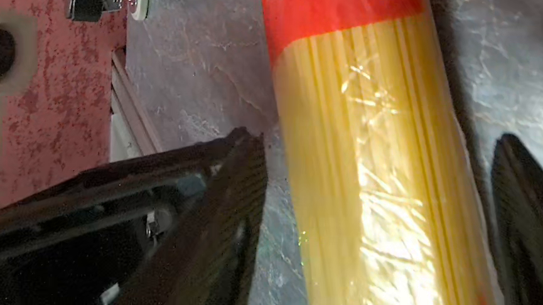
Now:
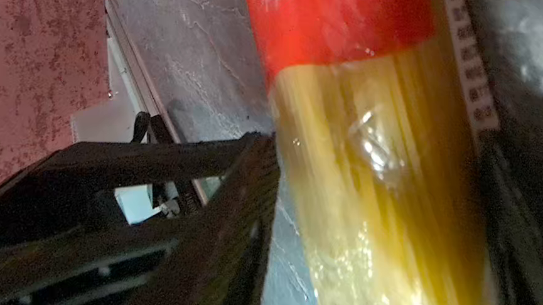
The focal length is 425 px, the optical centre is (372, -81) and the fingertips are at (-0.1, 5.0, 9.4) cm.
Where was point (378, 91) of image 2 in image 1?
[377, 44]
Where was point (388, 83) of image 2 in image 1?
[386, 38]
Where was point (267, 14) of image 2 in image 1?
[280, 1]
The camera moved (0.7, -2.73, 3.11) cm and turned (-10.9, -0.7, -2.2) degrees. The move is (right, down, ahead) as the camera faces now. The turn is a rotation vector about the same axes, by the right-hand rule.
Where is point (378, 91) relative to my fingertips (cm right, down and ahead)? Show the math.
In image 1: (377, 44)
Lens distortion: small
Corrected for the turn = (377, 44) rotated by (10.9, 0.7, 2.2) degrees = (379, -40)
Shift in y = -40 - 91 = -131 px
Pixels from centre = -40 - (-81) = 41 px
Depth = (focal length * move down - pixels from centre * move ahead) / shift = (425 * (-2.73) - 41 * 3.11) / (-131) = (-1160.25 - 127.51) / (-131) = -1287.76 / (-131) = 9.8 cm
Right of the camera: about 0.2 cm
Down from the camera: about 3.8 cm
Offset = (right, down, depth) - fingertips = (0.2, 3.8, 9.8) - (-0.1, 5.0, 9.4) = (0.3, -1.2, 0.4) cm
Between the fingers? maybe
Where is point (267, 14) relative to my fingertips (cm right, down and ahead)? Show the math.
In image 1: (280, 1)
Lens distortion: small
Corrected for the turn = (280, 1) rotated by (10.9, 0.7, 2.2) degrees = (285, -84)
Shift in y = -84 - 14 = -98 px
Pixels from centre = -84 - (-81) = -3 px
Depth = (focal length * move down - pixels from centre * move ahead) / shift = (425 * (-2.73) - (-3) * 3.11) / (-98) = (-1160.25 - (-9.33)) / (-98) = -1150.92 / (-98) = 11.7 cm
Right of the camera: about -2.9 cm
Down from the camera: about 2.4 cm
Offset = (right, down, depth) - fingertips = (-2.9, 2.4, 11.7) - (-0.1, 5.0, 9.4) = (-2.8, -2.6, 2.3) cm
Between the fingers? no
